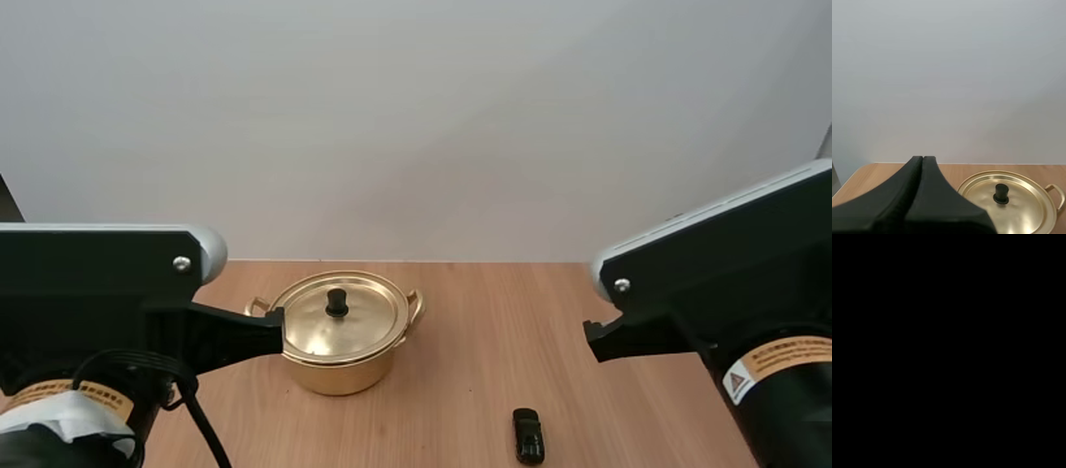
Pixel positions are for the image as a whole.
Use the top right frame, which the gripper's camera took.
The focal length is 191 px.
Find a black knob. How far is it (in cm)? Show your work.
Location: (1001, 193)
Opposite edges: (1000, 183), (1000, 204)
Size in the image = 204 - 183 = 21 px
Actual size ≈ 3.4 cm
Distance from the camera = focal length * actual size / size in the image = 191 * 3.4 / 21 = 30.9 cm
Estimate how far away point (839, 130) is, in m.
0.58
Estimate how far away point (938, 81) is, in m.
0.49
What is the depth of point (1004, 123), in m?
0.51
